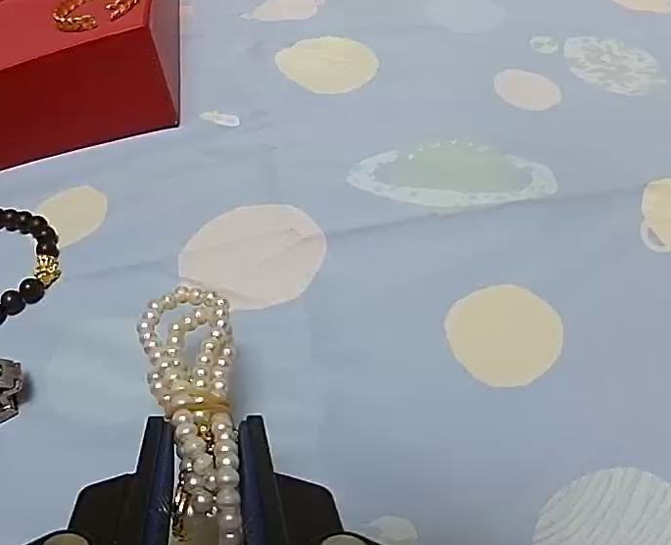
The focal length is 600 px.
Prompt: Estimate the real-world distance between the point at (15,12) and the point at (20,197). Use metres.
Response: 0.23 metres.

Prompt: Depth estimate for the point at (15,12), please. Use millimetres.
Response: 359 millimetres.

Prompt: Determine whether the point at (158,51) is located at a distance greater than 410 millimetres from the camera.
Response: No.

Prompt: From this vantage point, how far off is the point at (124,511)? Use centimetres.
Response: 8 centimetres.

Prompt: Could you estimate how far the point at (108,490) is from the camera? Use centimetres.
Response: 9 centimetres.

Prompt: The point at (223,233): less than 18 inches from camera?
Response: Yes.

